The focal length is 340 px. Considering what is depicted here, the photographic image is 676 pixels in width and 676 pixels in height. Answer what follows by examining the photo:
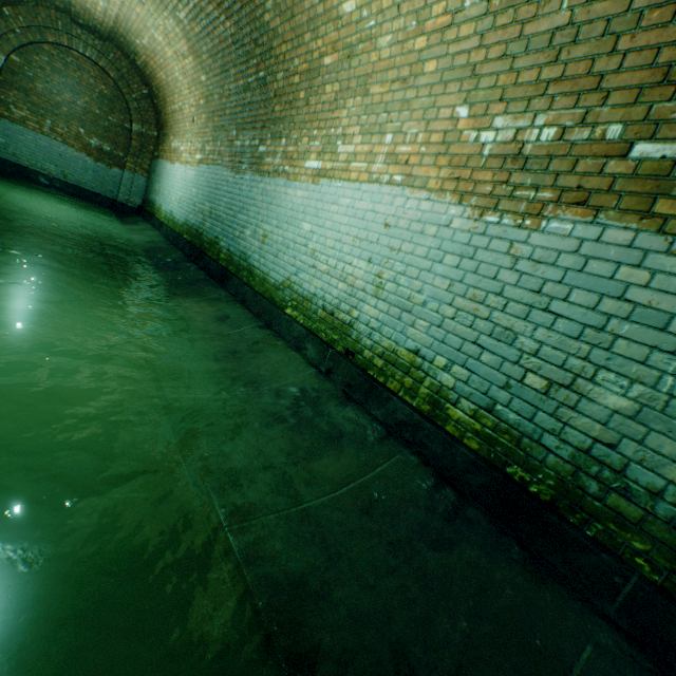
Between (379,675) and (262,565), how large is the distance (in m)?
0.62

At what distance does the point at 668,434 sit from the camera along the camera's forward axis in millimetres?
1633

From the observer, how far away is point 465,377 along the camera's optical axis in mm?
2414

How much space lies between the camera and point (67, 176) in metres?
10.9

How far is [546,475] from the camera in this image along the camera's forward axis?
6.47 ft

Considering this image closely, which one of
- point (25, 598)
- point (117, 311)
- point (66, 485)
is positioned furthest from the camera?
point (117, 311)

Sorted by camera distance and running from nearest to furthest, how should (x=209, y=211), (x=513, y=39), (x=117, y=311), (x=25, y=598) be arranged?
(x=25, y=598)
(x=513, y=39)
(x=117, y=311)
(x=209, y=211)

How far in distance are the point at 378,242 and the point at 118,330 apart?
112 inches

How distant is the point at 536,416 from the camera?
2.05 meters

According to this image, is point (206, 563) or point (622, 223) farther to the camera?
point (622, 223)

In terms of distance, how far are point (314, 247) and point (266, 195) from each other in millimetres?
1698

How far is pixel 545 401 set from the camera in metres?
2.03

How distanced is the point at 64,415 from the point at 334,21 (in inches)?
179

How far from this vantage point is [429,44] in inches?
113

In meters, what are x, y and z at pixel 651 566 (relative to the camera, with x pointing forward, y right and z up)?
(1.61, 1.49, -1.09)

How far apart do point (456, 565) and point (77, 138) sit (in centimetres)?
1459

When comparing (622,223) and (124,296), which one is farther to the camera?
(124,296)

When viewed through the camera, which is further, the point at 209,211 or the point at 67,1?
the point at 67,1

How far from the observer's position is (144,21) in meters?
7.49

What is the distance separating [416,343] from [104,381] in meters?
2.47

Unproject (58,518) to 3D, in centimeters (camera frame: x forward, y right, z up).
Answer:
(152, -126, -81)

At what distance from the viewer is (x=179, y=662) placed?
47.8 inches

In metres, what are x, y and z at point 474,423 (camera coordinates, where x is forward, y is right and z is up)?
(2.32, 0.94, -0.58)
